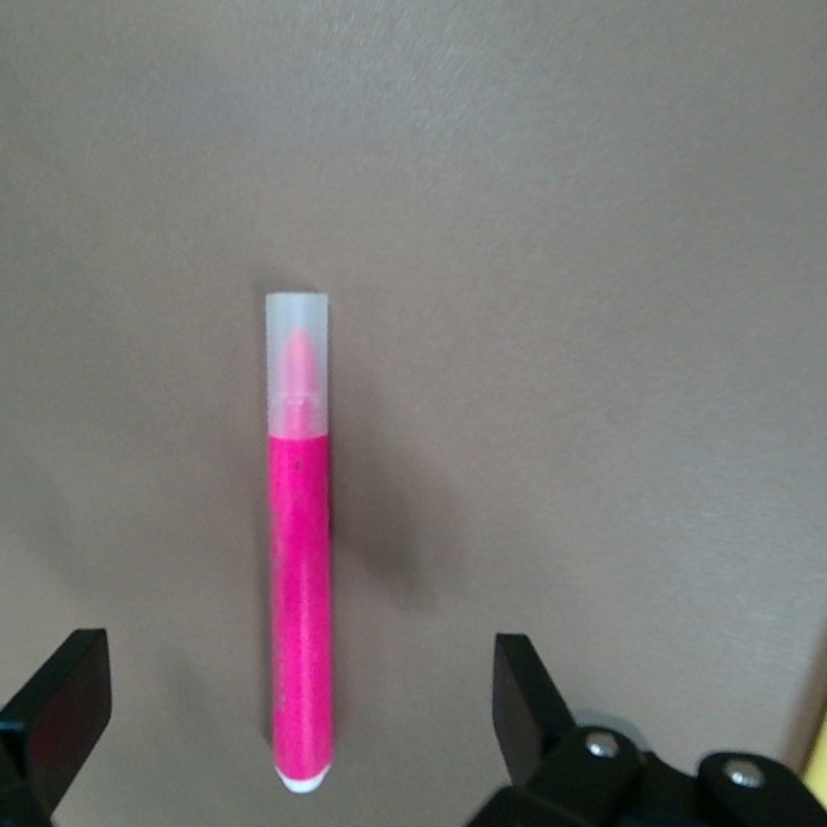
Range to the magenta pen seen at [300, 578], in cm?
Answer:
17.2 centimeters, roughly.
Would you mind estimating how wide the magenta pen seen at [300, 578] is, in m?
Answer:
0.015 meters, roughly.
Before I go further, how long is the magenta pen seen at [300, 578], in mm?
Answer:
It measures roughly 132 millimeters.
